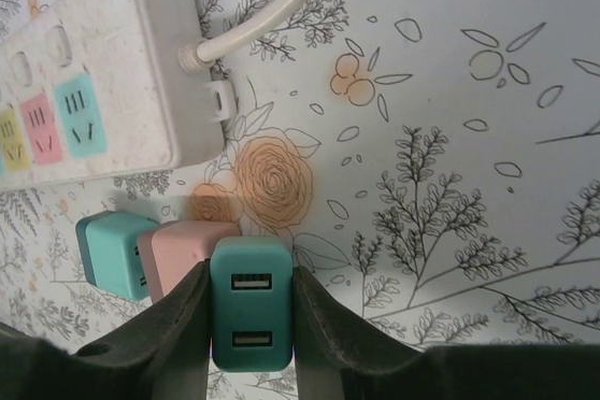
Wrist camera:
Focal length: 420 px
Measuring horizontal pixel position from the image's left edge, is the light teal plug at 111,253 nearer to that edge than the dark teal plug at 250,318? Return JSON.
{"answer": "yes"}
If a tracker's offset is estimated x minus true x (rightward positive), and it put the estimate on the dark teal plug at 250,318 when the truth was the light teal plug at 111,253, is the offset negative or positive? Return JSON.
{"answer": "positive"}
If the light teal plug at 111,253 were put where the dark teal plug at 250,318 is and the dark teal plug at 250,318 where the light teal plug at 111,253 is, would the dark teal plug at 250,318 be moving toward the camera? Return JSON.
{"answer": "no"}
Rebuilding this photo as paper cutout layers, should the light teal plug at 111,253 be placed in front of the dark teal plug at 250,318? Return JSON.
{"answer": "no"}
